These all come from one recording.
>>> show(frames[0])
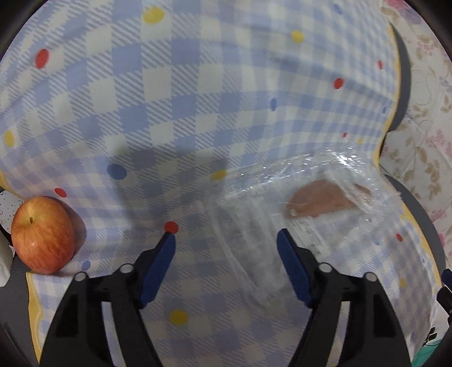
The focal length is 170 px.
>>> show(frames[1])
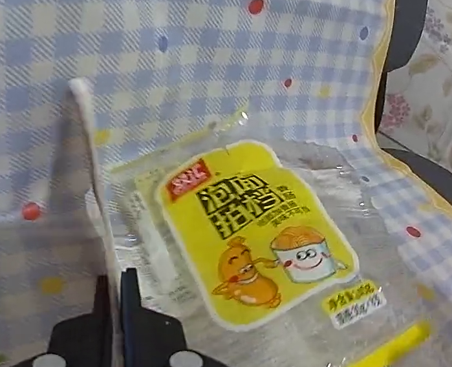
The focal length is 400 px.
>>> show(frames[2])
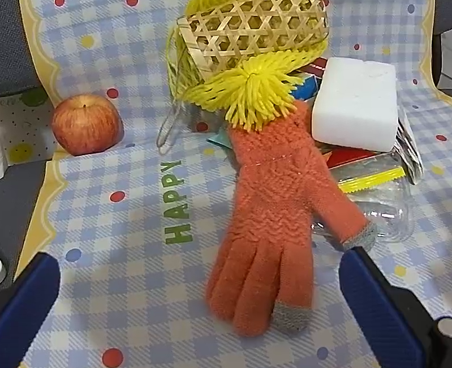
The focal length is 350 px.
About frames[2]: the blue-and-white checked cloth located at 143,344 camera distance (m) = 0.219
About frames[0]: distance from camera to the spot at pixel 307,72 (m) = 0.113
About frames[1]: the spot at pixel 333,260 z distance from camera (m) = 0.186
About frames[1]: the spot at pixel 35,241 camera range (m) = 0.207
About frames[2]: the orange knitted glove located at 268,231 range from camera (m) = 0.255
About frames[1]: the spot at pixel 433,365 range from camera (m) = 0.159
